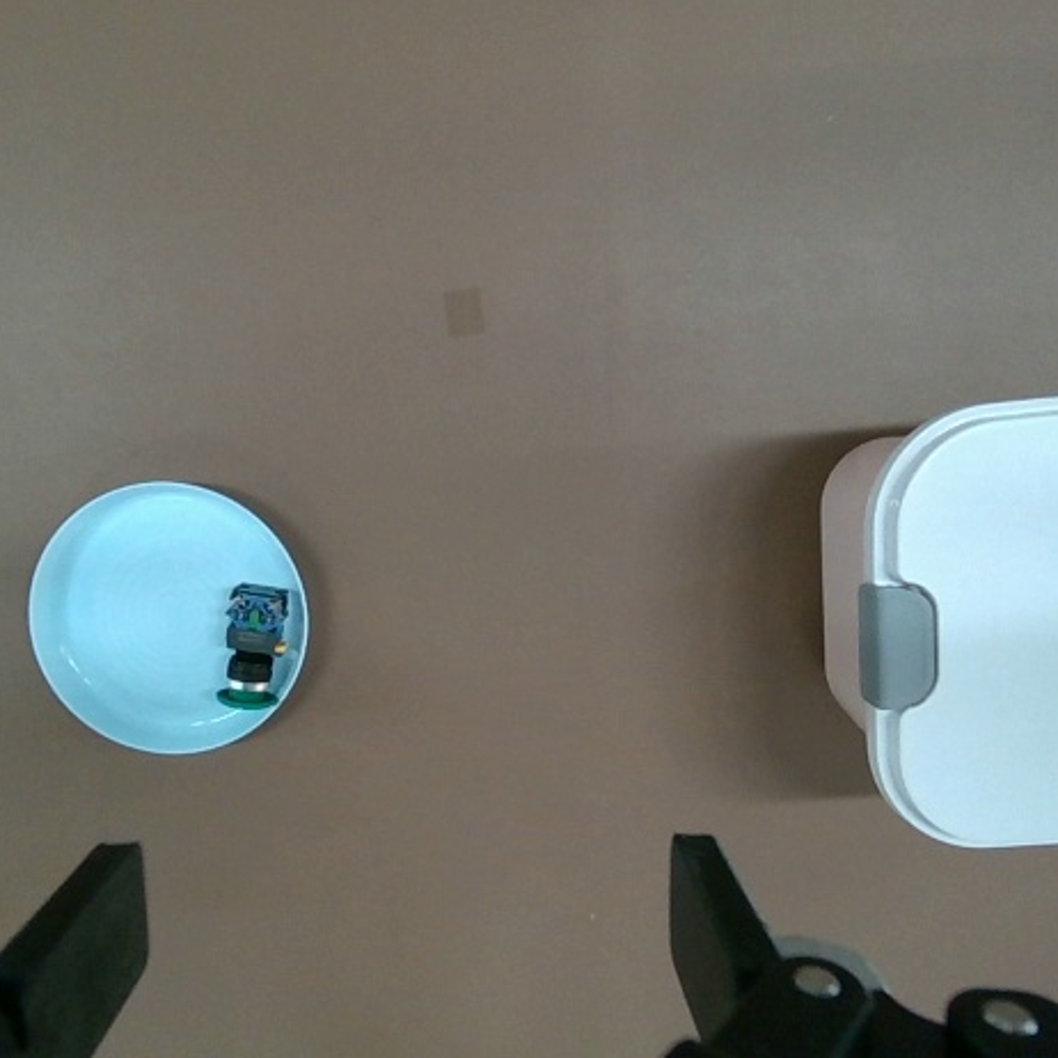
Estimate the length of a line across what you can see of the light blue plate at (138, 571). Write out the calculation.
True size ≈ 18.3 cm
Edge pixels: (168, 484), (168, 752)
Size in the image = 752 - 484 = 268 px
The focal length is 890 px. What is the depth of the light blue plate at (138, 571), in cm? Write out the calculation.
Depth = focal length * true size / size in the image = 890 * 18.3 / 268 = 60.8 cm
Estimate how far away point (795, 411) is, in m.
0.590
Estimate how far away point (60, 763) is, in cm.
61.8
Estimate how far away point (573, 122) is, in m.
0.564
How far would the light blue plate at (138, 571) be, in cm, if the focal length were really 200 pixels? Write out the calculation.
Depth = focal length * true size / size in the image = 200 * 18.3 / 268 = 13.7 cm
